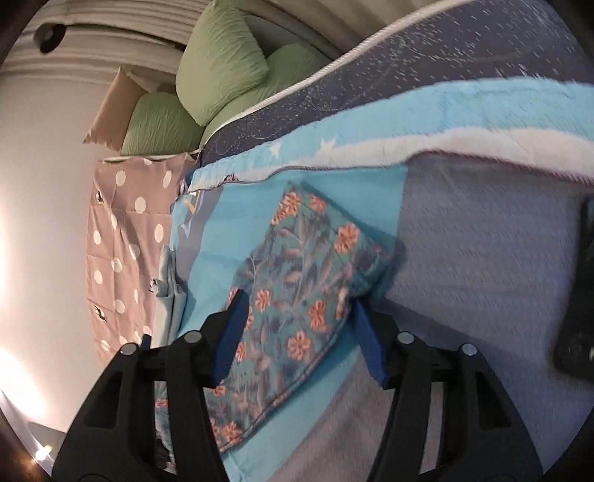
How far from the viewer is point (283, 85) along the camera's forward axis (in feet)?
1.54

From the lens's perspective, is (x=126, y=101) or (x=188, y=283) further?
(x=126, y=101)

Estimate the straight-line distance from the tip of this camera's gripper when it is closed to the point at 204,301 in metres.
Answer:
0.13

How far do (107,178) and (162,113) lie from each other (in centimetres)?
39.7

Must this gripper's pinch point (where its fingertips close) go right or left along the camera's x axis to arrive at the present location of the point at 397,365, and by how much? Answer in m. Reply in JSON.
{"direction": "right", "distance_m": 0.031}

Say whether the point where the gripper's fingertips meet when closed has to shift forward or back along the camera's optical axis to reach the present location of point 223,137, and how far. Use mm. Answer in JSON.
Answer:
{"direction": "forward", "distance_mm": 275}

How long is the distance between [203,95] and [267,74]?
0.27 m

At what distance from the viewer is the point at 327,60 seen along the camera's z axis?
1.804 feet

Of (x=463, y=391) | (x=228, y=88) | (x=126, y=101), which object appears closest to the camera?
(x=463, y=391)

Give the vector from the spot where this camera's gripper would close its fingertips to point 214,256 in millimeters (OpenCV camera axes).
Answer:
(-87, -15, 97)

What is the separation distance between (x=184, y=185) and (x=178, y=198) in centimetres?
5.3

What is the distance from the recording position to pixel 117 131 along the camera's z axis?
2.431 ft

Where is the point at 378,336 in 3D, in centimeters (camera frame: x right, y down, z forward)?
(2.9, 3.6, 7.1)

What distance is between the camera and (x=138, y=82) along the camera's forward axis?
0.77 meters

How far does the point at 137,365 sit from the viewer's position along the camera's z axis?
2.07 inches

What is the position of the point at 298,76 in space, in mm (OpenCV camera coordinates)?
(4, -410, 484)

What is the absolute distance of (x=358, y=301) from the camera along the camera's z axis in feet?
0.30

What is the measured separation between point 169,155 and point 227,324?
35.24 inches

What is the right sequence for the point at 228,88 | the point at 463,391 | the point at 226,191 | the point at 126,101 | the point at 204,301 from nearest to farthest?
the point at 463,391 → the point at 204,301 → the point at 226,191 → the point at 228,88 → the point at 126,101

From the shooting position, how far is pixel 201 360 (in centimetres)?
6.6

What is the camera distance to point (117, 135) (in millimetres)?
750

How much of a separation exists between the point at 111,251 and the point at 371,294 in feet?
3.66

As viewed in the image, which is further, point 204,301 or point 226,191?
point 226,191

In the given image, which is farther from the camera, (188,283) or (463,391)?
(188,283)

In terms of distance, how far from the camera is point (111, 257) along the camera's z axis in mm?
784

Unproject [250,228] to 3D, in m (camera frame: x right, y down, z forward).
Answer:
(-0.039, -0.006, 0.187)

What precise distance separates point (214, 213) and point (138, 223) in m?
0.75
